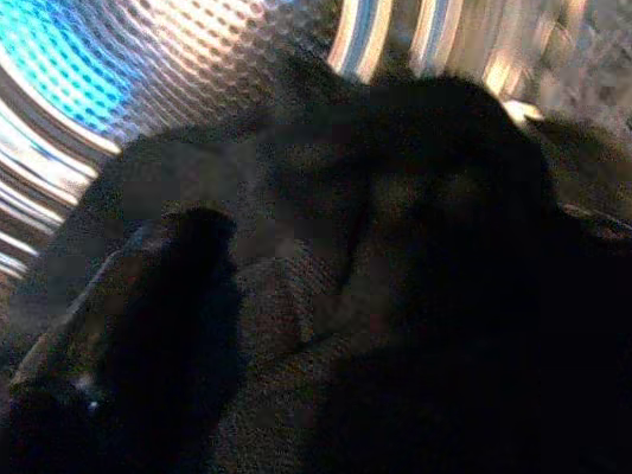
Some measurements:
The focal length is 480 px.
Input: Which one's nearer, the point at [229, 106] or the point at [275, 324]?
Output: point at [275, 324]
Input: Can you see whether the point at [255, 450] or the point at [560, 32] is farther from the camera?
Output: point at [560, 32]
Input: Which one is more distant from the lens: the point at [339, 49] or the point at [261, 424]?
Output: point at [339, 49]
